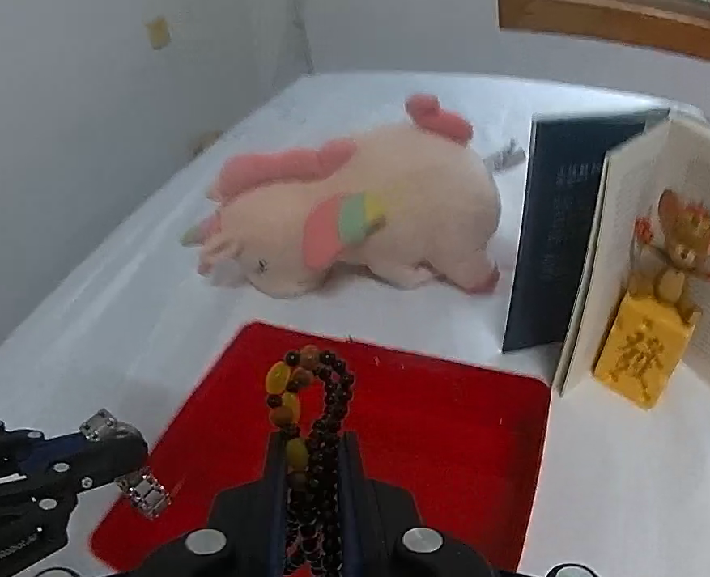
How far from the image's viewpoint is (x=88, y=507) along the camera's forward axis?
34.7 cm

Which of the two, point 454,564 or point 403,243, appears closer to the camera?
point 454,564

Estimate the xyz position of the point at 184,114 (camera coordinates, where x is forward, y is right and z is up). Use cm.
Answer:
(154.5, -56.3, 59.8)

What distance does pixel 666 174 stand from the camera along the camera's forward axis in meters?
0.31

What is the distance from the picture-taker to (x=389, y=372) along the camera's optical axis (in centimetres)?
37.8

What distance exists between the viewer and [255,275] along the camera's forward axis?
506 millimetres

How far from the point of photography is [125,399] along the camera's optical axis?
0.44 meters

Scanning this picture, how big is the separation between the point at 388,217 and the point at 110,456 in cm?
31.1

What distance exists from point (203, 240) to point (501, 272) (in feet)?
1.03

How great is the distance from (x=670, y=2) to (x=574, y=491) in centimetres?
178.9

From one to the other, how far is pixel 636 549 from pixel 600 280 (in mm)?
193

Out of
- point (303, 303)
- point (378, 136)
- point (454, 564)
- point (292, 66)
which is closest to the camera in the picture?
point (454, 564)

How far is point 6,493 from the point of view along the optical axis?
0.14m

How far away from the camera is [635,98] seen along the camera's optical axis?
3.079 feet

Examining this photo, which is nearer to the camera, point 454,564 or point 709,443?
point 454,564

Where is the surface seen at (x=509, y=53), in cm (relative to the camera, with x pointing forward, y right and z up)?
(156.6, 56.0, 83.5)

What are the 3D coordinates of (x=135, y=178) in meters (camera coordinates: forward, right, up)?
(1.413, -0.673, 0.351)

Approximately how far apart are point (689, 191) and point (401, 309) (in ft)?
0.96

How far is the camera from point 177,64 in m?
1.46

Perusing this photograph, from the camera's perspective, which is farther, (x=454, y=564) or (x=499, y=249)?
(x=499, y=249)

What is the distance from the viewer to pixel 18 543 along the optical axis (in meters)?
0.12

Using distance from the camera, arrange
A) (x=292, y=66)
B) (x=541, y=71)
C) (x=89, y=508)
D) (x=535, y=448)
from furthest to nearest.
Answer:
(x=292, y=66) > (x=541, y=71) > (x=89, y=508) > (x=535, y=448)

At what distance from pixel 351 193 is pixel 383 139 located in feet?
0.21
